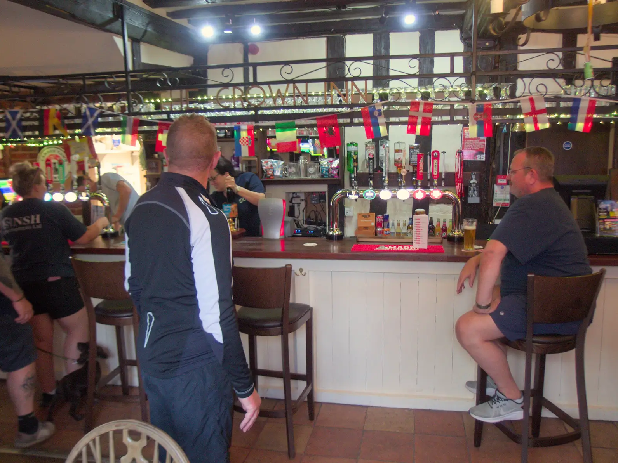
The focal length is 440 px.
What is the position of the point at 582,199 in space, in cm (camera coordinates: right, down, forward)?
(177, -21, 287)

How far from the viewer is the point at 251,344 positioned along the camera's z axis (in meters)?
2.77

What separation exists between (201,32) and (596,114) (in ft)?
13.9

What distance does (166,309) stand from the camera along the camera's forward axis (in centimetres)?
150

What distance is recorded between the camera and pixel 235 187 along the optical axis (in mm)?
3661

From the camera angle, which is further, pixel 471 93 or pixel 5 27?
pixel 5 27

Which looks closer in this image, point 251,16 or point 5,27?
point 5,27

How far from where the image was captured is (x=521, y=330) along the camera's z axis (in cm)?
220

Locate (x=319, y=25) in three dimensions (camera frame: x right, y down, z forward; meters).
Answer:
(0.13, -2.66, 5.71)

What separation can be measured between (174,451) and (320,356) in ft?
6.61

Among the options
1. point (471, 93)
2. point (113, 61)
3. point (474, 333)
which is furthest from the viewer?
point (113, 61)

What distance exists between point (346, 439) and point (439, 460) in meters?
0.52

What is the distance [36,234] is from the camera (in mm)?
2705

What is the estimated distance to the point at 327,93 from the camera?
407cm

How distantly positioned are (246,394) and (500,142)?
4.93 m

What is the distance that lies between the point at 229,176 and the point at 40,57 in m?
2.89

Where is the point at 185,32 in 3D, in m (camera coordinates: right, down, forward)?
(-1.52, -2.45, 5.44)

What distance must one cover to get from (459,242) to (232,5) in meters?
4.00

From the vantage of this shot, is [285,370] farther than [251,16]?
No

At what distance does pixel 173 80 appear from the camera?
548 centimetres

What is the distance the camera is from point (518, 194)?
235 cm

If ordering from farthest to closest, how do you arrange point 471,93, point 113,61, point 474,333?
point 113,61
point 471,93
point 474,333

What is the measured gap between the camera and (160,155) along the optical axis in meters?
6.35
